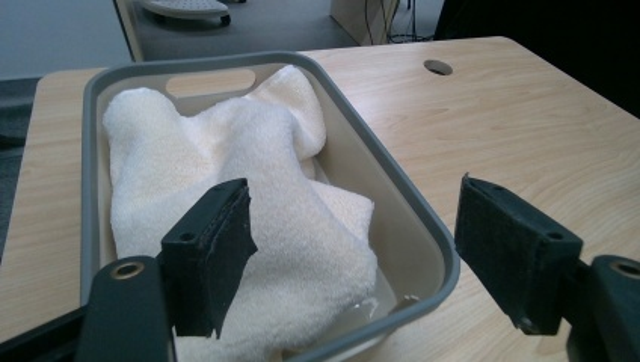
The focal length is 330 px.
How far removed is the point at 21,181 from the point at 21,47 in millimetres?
1231

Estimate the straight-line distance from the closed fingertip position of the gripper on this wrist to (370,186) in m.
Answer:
0.151

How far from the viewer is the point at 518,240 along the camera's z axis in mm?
74

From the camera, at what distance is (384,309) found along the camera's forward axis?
0.251 metres

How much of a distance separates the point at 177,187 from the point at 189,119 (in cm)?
10.5

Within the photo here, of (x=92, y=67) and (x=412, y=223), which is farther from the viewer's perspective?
(x=92, y=67)

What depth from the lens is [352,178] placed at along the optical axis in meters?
0.286

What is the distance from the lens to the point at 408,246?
0.756 ft

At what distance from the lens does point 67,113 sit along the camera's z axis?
35.1 cm

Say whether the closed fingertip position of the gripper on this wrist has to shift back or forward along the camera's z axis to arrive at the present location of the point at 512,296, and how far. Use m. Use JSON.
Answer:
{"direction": "back", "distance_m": 0.038}

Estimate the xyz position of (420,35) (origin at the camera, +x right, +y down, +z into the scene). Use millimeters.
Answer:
(563, -822, 1836)

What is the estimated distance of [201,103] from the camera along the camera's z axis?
1.054 feet

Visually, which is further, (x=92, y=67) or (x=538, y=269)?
(x=92, y=67)

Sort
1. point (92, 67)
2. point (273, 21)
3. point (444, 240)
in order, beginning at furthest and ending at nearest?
1. point (273, 21)
2. point (92, 67)
3. point (444, 240)

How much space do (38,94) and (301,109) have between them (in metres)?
0.306

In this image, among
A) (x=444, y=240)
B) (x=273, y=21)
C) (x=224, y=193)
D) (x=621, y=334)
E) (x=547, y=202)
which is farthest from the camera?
(x=273, y=21)

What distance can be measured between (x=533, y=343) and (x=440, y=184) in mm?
163

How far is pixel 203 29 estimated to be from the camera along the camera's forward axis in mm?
1645

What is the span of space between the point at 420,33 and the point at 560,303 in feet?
6.714

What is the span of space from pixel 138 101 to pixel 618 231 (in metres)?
0.469

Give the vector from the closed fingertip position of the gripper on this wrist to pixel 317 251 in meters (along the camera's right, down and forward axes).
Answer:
(-0.011, 0.026, 0.043)

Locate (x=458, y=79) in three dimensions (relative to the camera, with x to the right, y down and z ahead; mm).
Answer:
(220, -163, 520)

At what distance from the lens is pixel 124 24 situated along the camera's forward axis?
121.2 centimetres

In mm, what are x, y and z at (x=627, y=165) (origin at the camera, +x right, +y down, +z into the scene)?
(403, -21, 428)

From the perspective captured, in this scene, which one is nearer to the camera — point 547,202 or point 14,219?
point 14,219

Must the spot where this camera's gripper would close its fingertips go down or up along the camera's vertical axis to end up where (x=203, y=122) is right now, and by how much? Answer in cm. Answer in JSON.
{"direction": "up", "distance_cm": 5.4}

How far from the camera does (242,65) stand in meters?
0.310
